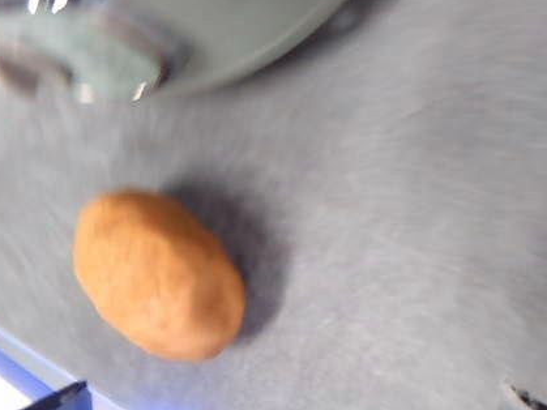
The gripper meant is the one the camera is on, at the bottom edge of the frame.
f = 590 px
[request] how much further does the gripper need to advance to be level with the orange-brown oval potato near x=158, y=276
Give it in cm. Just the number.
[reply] 11.6
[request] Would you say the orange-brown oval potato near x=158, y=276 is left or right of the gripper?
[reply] left
